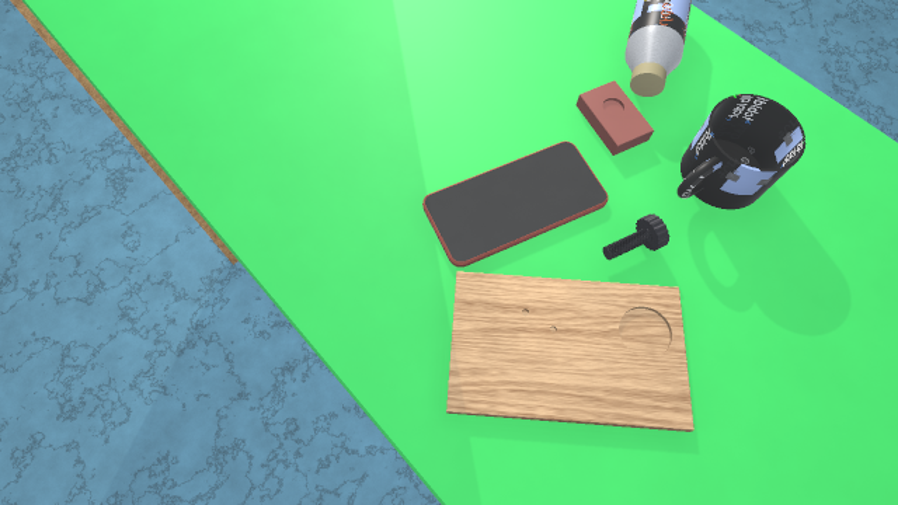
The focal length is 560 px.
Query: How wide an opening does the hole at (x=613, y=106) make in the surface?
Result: Approx. 1.9 cm.
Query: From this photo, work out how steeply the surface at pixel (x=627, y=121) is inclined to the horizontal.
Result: Approx. 1°.
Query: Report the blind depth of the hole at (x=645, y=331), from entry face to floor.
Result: Approx. 0.4 cm.
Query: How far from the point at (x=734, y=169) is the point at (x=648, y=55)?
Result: Approx. 13.6 cm.
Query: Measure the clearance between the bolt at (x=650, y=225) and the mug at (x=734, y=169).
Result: Approx. 2.7 cm.
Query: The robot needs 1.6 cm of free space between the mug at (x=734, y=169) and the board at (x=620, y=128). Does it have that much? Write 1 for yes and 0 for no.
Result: 1
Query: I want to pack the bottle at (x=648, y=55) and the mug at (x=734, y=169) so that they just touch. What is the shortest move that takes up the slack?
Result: Approx. 5.0 cm.
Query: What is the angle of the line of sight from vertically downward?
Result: Approx. 25°.
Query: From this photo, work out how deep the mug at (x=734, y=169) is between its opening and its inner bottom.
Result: Approx. 5.8 cm.
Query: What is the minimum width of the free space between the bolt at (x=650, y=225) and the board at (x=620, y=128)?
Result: Approx. 7.0 cm.
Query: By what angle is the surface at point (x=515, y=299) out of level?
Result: Approx. 0°.
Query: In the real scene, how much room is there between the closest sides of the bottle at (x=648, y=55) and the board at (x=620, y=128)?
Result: Approx. 0.7 cm.
